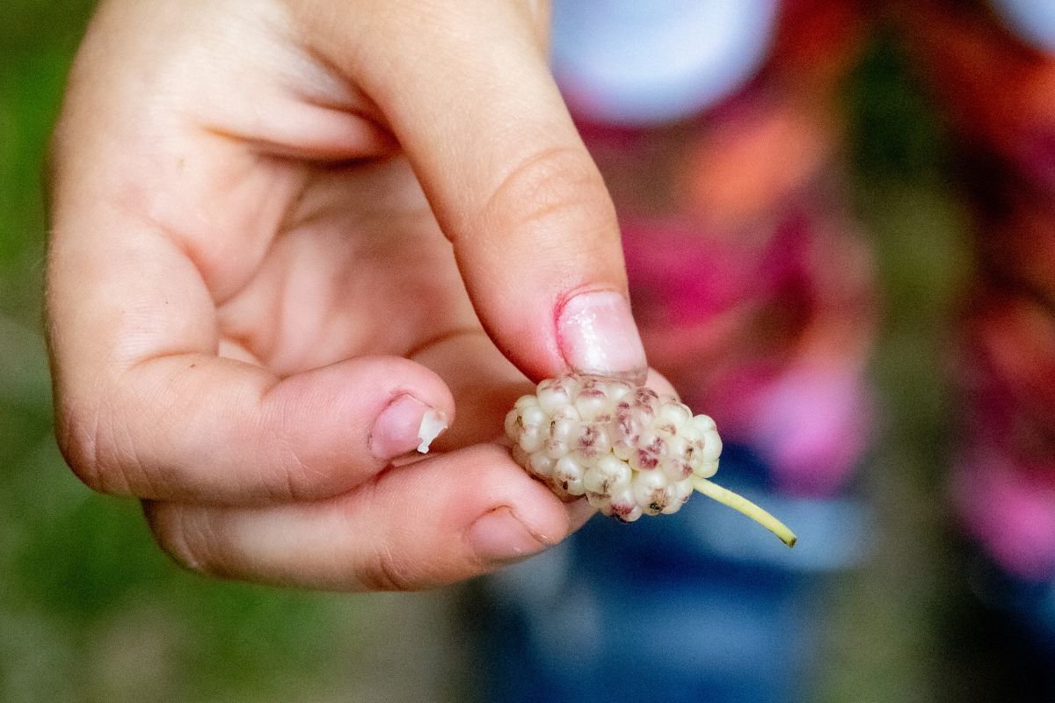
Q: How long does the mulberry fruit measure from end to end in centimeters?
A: 3.5 cm
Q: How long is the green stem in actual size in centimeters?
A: 1.4 cm
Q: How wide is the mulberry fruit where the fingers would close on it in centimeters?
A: 1.4 cm
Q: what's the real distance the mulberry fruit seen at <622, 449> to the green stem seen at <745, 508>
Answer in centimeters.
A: 1.6 cm
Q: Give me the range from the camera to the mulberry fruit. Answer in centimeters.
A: 16.9 cm
